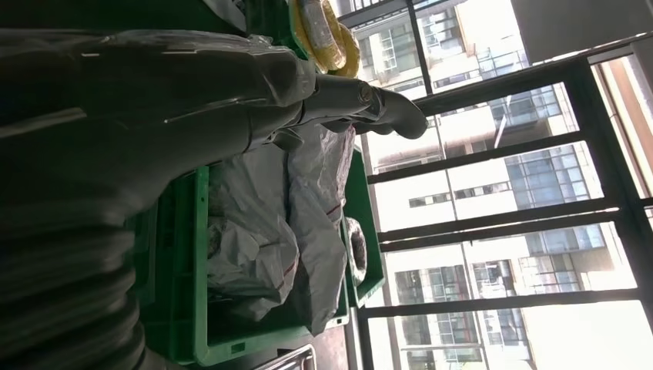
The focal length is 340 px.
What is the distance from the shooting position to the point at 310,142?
481 mm

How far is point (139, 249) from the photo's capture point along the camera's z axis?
1.173 feet

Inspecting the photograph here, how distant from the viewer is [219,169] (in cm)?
40.4
